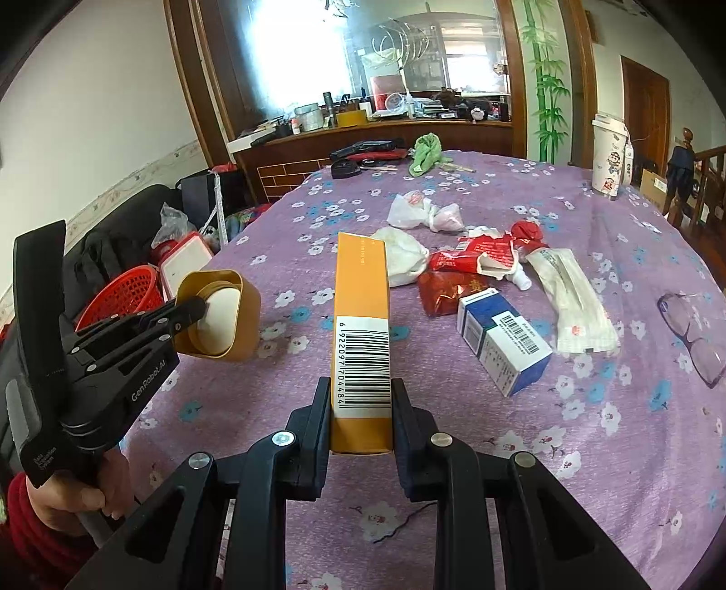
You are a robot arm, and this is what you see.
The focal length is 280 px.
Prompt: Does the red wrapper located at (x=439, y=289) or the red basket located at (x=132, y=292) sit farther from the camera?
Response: Checking the red wrapper located at (x=439, y=289) against the red basket located at (x=132, y=292), the farther from the camera turns out to be the red basket.

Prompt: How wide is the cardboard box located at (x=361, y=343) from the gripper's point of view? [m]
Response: The real width of the cardboard box located at (x=361, y=343) is roughly 0.022 m.

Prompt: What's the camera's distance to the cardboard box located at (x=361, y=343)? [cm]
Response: The estimated depth of the cardboard box located at (x=361, y=343) from the camera is 11.1 cm.

